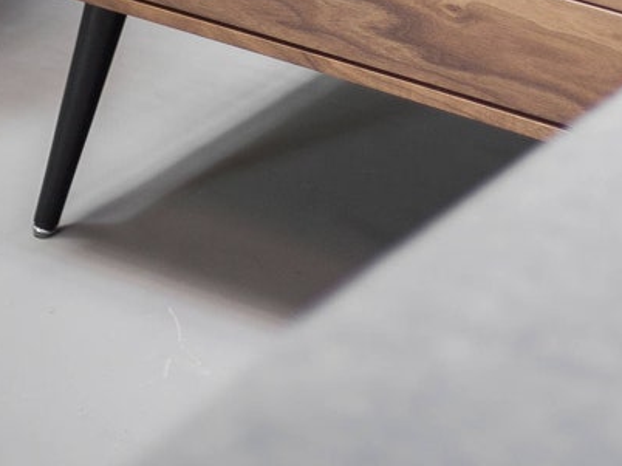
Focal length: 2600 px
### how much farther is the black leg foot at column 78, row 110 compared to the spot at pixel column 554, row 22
about 0.45 metres

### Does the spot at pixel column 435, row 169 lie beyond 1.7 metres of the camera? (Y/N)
Y

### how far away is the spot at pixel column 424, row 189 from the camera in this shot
about 2.84 metres

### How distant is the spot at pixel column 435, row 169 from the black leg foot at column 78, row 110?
about 0.43 metres

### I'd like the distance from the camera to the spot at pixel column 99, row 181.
about 2.83 metres

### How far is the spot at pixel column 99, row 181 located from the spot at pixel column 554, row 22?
about 0.75 metres

